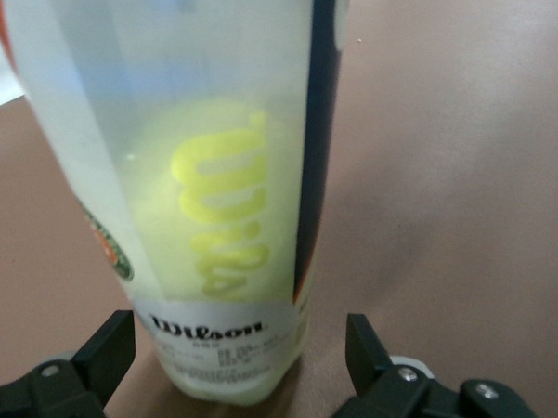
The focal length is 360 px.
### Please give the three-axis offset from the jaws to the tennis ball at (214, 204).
0.0 inches left, 2.7 inches up and 3.1 inches back in the hand's frame.

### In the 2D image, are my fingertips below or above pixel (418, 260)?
The fingertips appear below pixel (418, 260) in the 2D image.

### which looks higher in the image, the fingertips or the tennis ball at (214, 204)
In the image, the tennis ball at (214, 204) appears higher than the fingertips.

